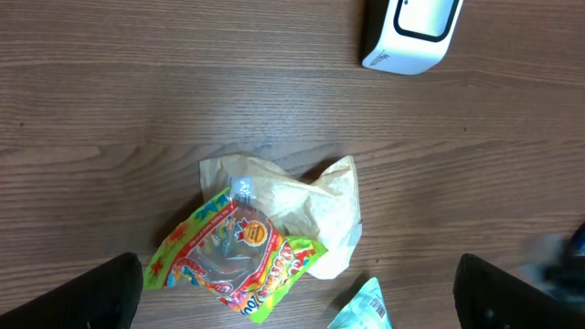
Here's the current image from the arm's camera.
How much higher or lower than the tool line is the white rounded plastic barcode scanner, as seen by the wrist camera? 2.7 inches up.
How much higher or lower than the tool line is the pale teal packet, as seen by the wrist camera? 10.2 inches down.
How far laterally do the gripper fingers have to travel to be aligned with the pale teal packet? 3.4 inches right.
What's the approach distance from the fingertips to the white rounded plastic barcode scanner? 11.6 inches.
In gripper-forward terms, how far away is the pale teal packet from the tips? 7.0 inches.
